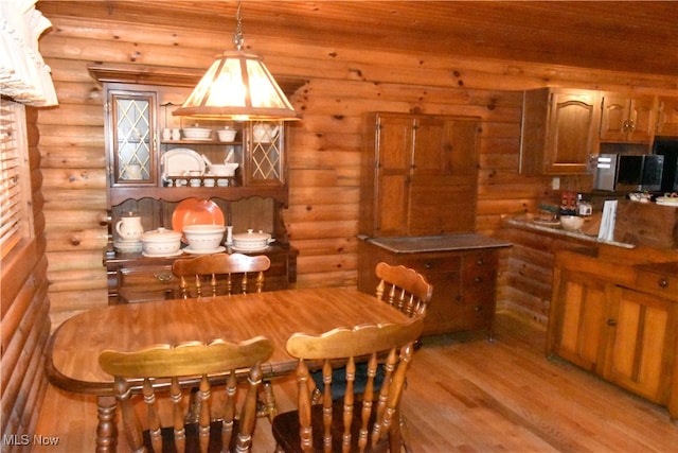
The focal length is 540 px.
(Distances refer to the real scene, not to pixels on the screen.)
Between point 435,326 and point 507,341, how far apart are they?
63 centimetres

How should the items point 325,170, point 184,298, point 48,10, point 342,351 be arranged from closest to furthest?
point 342,351, point 184,298, point 48,10, point 325,170

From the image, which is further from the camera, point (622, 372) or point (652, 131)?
point (652, 131)

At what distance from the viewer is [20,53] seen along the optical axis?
70.4 inches

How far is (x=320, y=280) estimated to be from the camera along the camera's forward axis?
414 centimetres

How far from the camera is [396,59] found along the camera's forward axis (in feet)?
13.3

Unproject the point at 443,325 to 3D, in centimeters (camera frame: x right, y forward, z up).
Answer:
(74, 386, -70)

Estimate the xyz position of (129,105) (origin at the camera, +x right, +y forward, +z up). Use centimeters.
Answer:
(-122, 318, 71)

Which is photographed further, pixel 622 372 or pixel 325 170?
pixel 325 170

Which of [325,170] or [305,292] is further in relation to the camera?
[325,170]

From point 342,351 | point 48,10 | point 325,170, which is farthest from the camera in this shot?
point 325,170

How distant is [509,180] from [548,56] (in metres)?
1.03

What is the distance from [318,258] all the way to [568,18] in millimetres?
2296

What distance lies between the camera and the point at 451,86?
427 centimetres

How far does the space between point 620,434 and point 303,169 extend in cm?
253

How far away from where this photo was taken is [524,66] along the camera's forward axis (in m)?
4.49

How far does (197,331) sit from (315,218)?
2.03m

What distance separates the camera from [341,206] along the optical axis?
4.11 meters

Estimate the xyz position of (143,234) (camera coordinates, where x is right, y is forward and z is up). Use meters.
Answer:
(-1.19, 3.31, -0.05)

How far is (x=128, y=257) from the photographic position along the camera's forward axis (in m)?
3.22

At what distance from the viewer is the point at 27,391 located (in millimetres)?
2568

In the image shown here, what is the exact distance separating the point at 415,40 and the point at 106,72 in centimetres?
201

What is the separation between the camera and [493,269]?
3957 millimetres
